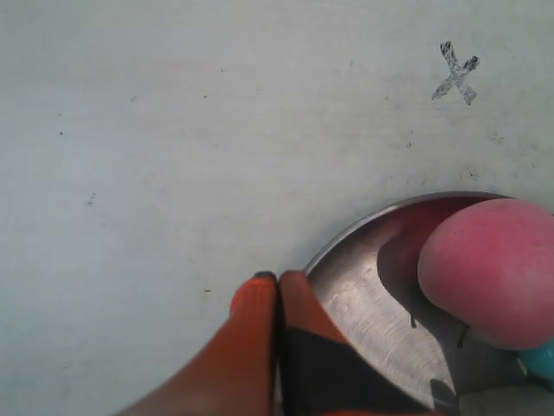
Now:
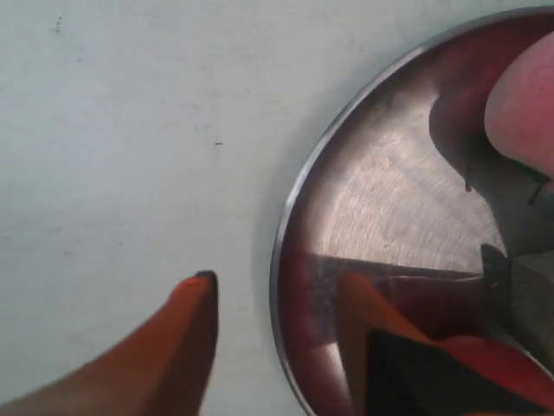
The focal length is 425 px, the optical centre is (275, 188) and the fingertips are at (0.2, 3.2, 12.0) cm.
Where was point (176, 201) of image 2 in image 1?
[168, 340]
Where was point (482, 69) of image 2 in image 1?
[415, 234]
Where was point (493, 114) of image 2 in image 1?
[423, 263]
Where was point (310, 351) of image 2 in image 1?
out of view
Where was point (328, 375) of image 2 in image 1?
out of view
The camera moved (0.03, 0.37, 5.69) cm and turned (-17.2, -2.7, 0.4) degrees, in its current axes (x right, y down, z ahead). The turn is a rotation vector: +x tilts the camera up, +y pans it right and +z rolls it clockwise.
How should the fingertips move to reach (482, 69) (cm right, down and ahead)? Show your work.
Same point in image 1: (415, 234)
Lens distortion: small
With the camera's turn undone = (415, 234) rotated by (17.2, 2.7, -0.4) degrees = (440, 104)
Shift in x = 440 - 482 = -42 px
Pixels from centre = 440 - 275 = 165 px
Depth = (focal length × move right - pixels from centre × move ahead) / shift = (425 × 0.03 - 165 × 5.69) / (-42) = (12.75 - 938.85) / (-42) = -926.1 / (-42) = 22.1 cm
Right of the camera = (x - centre x) × depth / focal length = (482 - 275) × 22.1 / 425 = 10.8 cm
Down from the camera = (y - centre y) × depth / focal length = (69 - 188) × 22.1 / 425 = -6.2 cm
From the fingertips = (right, down, depth) - fingertips = (10.8, -6.2, 22.1) - (0.2, 3.2, 12.0) = (10.6, -9.4, 10.1) cm
Between the fingers? no
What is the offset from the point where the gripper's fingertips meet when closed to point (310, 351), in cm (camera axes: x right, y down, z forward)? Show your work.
Same point in image 1: out of view, so can't triangulate
Depth by eye ≈ 23.1 cm
Right of the camera = (x - centre x) × depth / focal length = (310 - 275) × 23.1 / 425 = 1.9 cm
Down from the camera = (y - centre y) × depth / focal length = (351 - 188) × 23.1 / 425 = 8.9 cm
From the fingertips = (right, down, depth) - fingertips = (1.9, 8.9, 23.1) - (0.2, 3.2, 12.0) = (1.7, 5.7, 11.1) cm
Between the fingers? no
